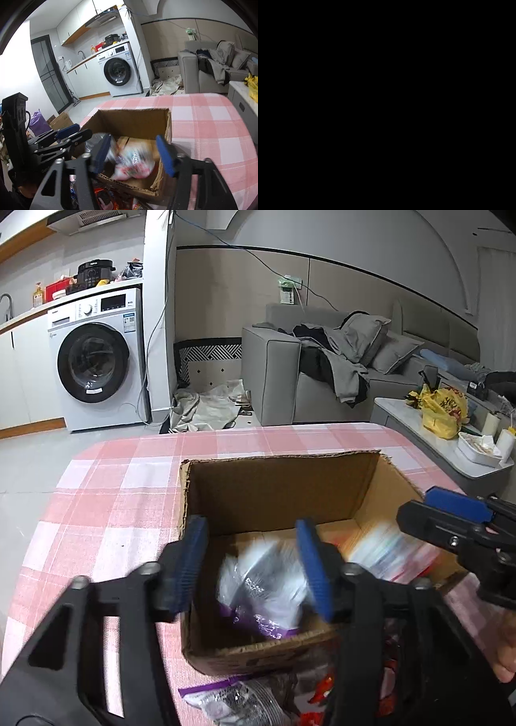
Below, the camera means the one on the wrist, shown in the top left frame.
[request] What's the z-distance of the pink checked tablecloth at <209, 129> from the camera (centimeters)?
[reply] 24.2 cm
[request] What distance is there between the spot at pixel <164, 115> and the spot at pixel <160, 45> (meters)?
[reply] 1.984 m
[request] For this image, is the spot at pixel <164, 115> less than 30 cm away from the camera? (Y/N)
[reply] Y
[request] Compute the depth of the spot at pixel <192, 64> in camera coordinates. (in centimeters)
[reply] 100.7 cm
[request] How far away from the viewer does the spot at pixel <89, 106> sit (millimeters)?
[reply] 2130 mm
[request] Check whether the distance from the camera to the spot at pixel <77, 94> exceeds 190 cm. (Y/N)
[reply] Y
